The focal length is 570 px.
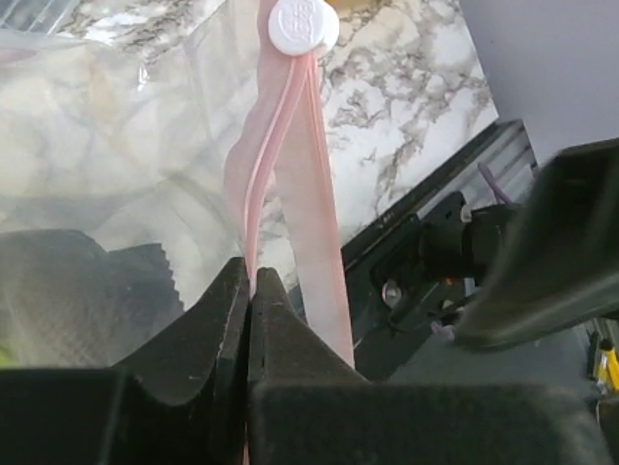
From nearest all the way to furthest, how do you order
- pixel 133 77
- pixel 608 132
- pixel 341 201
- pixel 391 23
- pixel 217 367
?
pixel 217 367 → pixel 133 77 → pixel 341 201 → pixel 391 23 → pixel 608 132

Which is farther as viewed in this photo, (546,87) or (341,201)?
(546,87)

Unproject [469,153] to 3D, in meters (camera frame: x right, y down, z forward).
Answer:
(0.211, -0.105, 0.759)

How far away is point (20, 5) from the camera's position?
0.363 metres

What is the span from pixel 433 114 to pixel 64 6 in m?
0.469

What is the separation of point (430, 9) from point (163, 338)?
724 millimetres

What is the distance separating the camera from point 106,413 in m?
0.035

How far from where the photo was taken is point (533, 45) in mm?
781

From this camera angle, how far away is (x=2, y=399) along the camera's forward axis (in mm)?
32

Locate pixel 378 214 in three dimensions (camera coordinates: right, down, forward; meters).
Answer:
(0.075, -0.020, 0.623)

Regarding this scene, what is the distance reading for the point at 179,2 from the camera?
1.523ft

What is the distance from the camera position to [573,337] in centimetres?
92.0

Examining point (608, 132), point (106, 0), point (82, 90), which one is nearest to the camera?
point (82, 90)

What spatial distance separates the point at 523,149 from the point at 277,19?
2.623ft

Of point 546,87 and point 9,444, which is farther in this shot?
point 546,87

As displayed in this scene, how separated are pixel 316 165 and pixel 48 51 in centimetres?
26.5

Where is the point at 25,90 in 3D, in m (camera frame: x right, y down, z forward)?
(-0.168, -0.084, 0.320)

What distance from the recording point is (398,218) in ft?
2.122

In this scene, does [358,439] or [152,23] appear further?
[152,23]

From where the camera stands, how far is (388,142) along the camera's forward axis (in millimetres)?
644

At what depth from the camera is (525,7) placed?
29.97 inches

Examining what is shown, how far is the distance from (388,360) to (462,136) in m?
0.319

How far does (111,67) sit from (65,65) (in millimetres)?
31
